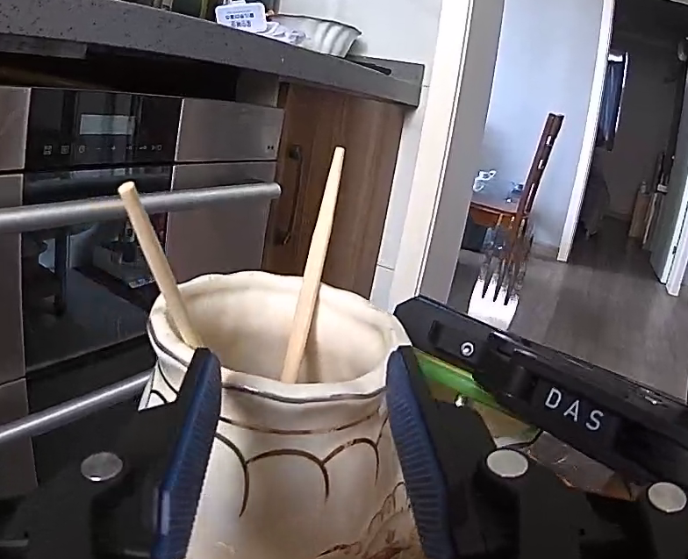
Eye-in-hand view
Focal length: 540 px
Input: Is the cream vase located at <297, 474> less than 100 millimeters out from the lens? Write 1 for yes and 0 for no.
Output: 0
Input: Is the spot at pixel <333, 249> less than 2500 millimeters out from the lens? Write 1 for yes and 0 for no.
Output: 1
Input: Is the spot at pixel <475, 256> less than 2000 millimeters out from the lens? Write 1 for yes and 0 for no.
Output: 0
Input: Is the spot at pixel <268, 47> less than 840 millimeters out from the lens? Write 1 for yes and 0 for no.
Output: 1
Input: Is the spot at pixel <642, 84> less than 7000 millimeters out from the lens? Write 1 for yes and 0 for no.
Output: 1
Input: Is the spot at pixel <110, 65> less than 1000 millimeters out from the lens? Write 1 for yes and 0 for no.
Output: 1
